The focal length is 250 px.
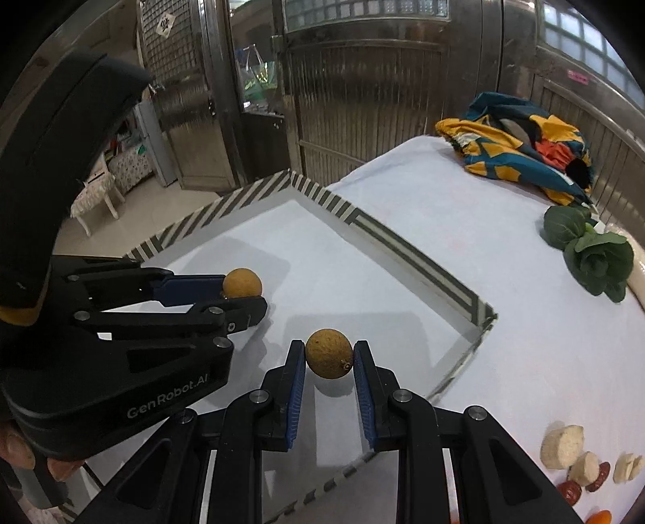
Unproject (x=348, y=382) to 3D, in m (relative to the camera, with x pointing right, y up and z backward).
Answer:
(0.014, -0.056, -0.137)

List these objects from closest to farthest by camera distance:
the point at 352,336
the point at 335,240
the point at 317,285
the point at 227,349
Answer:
the point at 227,349 → the point at 352,336 → the point at 317,285 → the point at 335,240

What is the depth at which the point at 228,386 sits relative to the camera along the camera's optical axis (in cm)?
13.7

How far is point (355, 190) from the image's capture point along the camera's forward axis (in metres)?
0.269

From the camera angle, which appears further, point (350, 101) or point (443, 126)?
point (350, 101)

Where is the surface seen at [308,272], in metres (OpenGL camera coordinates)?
(-0.012, 0.011, -0.190)

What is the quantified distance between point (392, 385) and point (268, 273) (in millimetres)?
135

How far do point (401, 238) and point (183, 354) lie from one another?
0.144 metres

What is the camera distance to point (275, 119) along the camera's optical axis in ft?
3.665

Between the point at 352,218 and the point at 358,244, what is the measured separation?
0.022 metres

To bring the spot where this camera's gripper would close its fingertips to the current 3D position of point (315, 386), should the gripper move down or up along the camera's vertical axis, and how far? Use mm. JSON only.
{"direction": "down", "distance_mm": 22}

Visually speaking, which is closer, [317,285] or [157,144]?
[317,285]

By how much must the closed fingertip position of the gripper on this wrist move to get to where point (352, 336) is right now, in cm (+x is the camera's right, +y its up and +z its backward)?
(1.7, 0.5, -2.6)

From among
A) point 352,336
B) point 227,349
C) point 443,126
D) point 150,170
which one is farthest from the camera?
point 150,170

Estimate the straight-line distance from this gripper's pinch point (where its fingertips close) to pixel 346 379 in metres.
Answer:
0.023

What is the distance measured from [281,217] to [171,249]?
11.1 cm

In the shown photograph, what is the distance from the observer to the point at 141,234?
5.403ft

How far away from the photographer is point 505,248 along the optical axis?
20.0 cm

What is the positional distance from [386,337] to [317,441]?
77mm

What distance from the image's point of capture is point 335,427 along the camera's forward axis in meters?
0.121

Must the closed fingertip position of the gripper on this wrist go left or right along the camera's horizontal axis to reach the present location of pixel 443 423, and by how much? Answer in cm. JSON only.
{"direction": "right", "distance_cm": 3.8}

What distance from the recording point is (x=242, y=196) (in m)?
0.216

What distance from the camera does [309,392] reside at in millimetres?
134

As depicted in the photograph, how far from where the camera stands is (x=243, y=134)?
4.898 ft

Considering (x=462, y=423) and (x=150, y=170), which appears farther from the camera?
(x=150, y=170)

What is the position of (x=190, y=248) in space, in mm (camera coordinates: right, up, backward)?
(-129, 36, -212)

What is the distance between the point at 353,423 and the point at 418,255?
0.361 feet
